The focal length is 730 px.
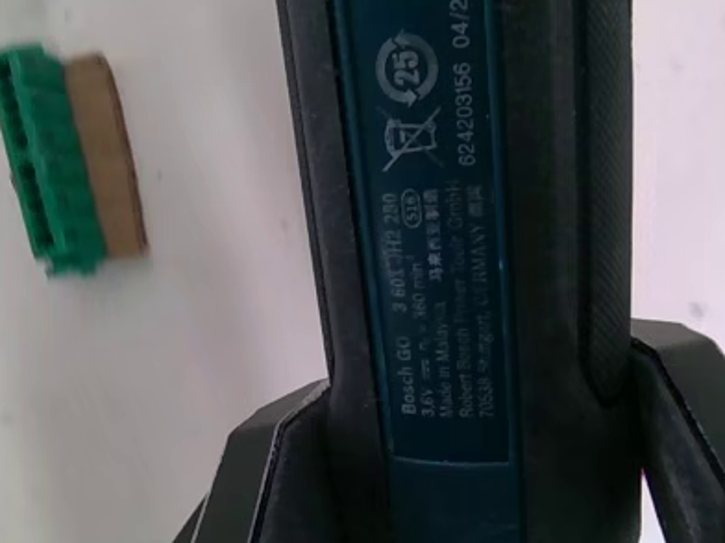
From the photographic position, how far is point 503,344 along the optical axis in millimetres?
69

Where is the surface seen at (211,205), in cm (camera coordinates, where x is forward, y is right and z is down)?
(16.7, -3.4, -1.4)

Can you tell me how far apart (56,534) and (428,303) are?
0.153m

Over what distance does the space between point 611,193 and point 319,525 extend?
47mm

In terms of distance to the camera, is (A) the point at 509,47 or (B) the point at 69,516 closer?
(A) the point at 509,47

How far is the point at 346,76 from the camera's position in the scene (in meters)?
0.067

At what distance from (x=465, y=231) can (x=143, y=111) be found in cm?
12.3

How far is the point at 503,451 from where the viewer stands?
2.82 inches

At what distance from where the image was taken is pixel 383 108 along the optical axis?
0.067 meters

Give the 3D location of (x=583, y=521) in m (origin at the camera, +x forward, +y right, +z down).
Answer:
(0.075, 0.024, 0.028)

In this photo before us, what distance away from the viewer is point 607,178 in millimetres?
68

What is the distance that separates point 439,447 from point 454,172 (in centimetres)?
2.8

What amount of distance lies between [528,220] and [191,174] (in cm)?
11.6

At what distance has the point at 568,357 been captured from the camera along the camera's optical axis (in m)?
0.070

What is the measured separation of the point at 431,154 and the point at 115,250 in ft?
0.415

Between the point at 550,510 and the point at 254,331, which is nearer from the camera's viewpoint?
the point at 550,510

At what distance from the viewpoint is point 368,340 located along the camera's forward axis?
0.073m

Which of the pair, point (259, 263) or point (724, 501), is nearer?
point (724, 501)

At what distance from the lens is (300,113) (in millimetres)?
72

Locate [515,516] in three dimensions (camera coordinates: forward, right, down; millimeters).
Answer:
(73, 16, 26)

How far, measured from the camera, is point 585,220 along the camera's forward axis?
68mm
